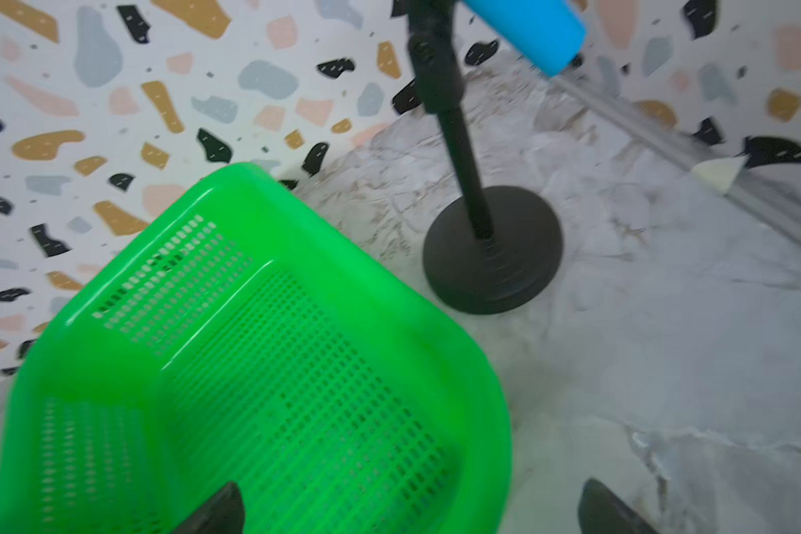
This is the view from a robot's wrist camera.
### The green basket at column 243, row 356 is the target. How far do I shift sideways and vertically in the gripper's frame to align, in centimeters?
15.8 cm left; 10.3 cm down

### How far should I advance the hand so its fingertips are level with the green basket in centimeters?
21.4 cm

